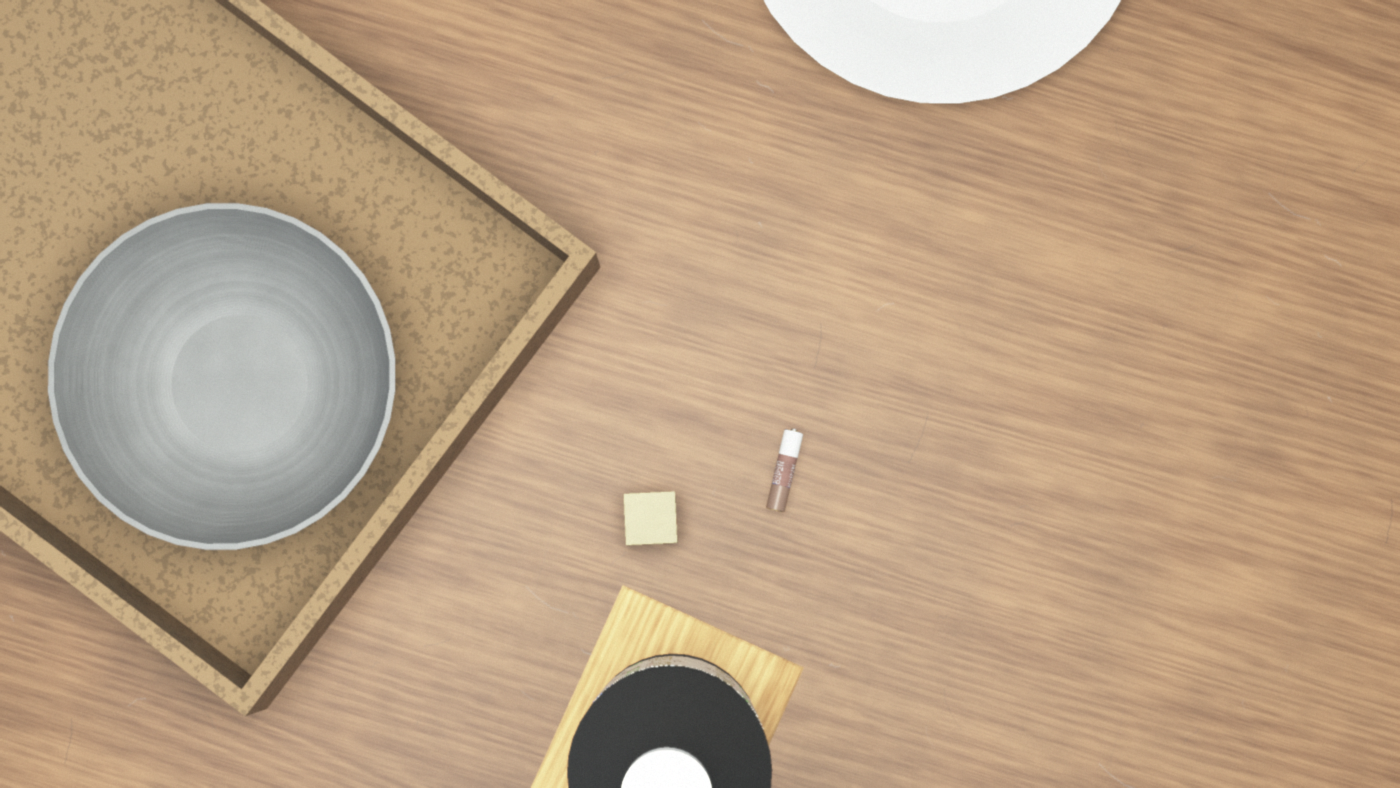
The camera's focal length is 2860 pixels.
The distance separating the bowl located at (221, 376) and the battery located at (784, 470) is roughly 1 foot.
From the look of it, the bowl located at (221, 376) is 5 feet from the camera.
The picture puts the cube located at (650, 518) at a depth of 5 feet.
